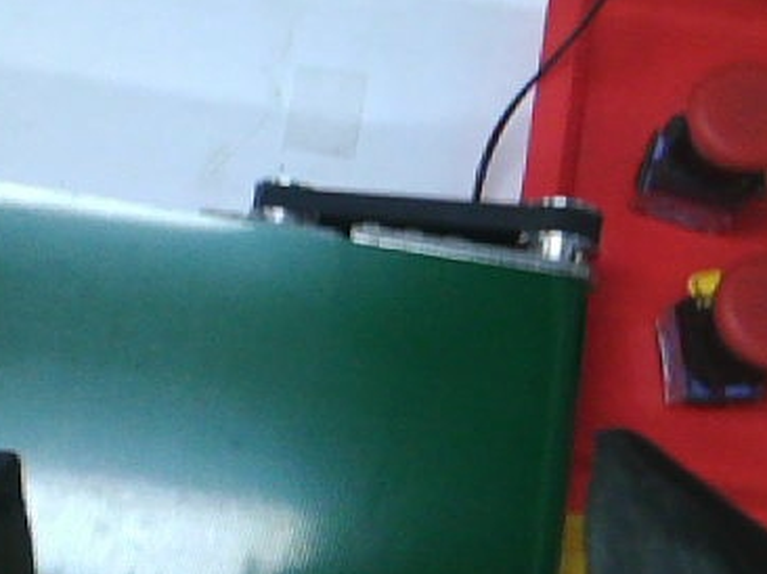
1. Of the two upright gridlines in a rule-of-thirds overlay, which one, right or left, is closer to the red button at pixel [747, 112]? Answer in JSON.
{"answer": "right"}
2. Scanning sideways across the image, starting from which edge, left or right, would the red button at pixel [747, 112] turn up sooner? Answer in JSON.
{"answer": "right"}
